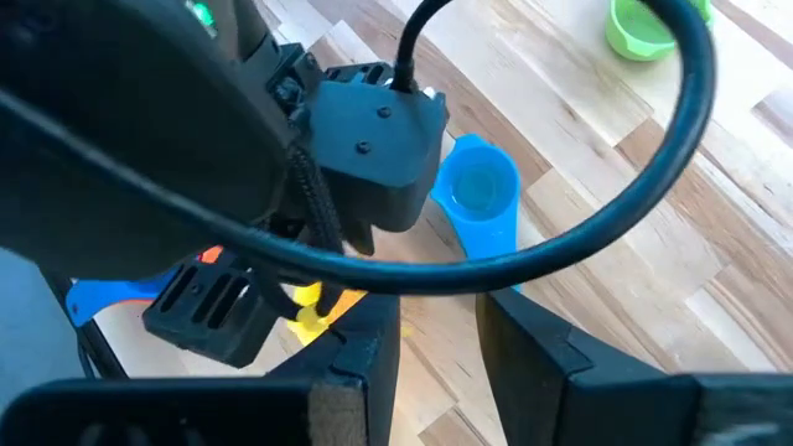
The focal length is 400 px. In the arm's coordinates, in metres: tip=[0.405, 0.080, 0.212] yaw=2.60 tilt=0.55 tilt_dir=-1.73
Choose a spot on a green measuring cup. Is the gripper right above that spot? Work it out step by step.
Green measuring cup: pixel (651, 47)
Spot straight below the gripper: (478, 286)
Error right in the image ~ 0.128 m
Error up in the image ~ 0.170 m
Image right, in the arm's axes = (cos(yaw), sin(yaw)) = (cos(2.60), sin(2.60)) = (-0.857, 0.516)
Image up, in the arm's axes = (-sin(yaw), cos(yaw)) = (-0.516, -0.857)
Move = error right * image right + error up * image up = 0.128 * (-0.857, 0.516) + 0.170 * (-0.516, -0.857) = (-0.197, -0.080) m
Goal = tip + move = (0.405, 0.080) + (-0.197, -0.080) = (0.208, 0.000) m
Length of the move = sqrt((-0.197)**2 + (-0.080)**2) = 0.213 m
Lined up (within 0.02 m)? 0.213 >= 0.02, so no
